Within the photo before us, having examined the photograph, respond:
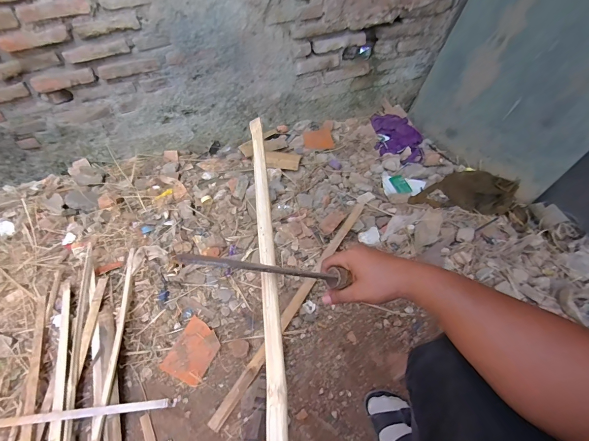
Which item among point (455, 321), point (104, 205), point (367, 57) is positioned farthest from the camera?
point (367, 57)

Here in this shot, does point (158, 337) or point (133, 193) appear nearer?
point (158, 337)

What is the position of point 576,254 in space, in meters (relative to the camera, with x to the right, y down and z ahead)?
(0.828, 0.099, 0.912)

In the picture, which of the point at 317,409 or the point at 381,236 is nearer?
the point at 317,409

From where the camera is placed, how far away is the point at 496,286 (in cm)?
90.3

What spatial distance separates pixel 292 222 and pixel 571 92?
1010 mm

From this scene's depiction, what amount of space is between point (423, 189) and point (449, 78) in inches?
18.87

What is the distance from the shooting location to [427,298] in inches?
14.82

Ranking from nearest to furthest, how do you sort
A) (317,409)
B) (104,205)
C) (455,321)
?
(455,321) → (317,409) → (104,205)

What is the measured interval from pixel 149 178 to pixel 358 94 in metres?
1.002

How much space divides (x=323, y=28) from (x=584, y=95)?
3.022 ft

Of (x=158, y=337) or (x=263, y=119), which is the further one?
(x=263, y=119)

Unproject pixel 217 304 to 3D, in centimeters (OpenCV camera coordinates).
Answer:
(-23.0, 25.3, 93.2)

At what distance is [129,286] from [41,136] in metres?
0.799

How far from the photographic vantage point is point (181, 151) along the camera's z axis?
4.657 ft

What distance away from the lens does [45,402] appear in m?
0.749

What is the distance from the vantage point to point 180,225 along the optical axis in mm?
1074

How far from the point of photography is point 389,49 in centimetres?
138.0

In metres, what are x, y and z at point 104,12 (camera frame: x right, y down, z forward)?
(-0.637, -0.698, 1.041)

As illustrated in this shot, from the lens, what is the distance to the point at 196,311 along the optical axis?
3.003 feet

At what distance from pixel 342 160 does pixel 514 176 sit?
2.043ft

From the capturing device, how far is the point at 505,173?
112.4 cm

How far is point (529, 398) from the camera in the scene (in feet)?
1.033
